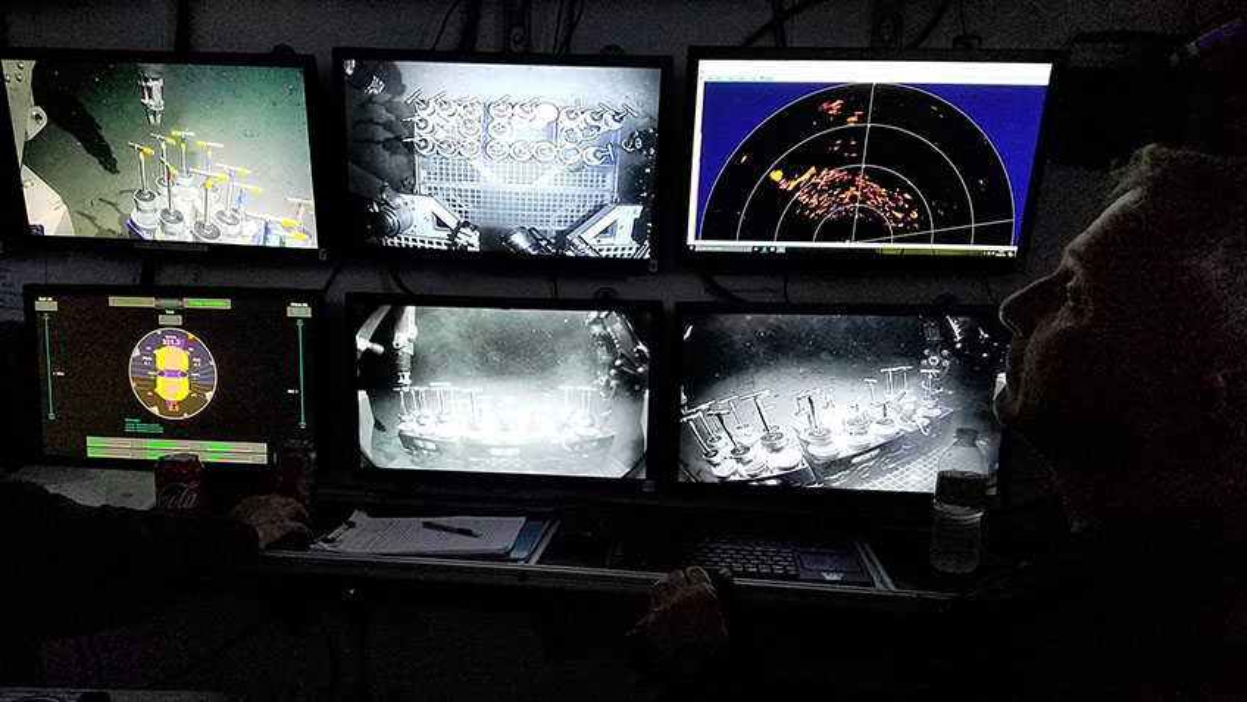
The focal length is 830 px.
In the real scene, the computer monitor at 863,155 and the plastic water bottle at 959,505 are separated by 1.7 feet, point to point.
The direct distance between the keyboard at 738,552 and the sheet of paper at 424,536 works out to 1.4 feet.
The spot at pixel 899,420 lies at a distance from the spot at pixel 1105,268 of about 1.6 feet.
In this image, the depth of the computer monitor at 863,155 is roughly 4.0 feet.
The segment joining the spot at pixel 413,33 and the spot at pixel 466,80 has a length of 0.5 feet.
Looking through the camera, the plastic water bottle is about 3.9 feet away.
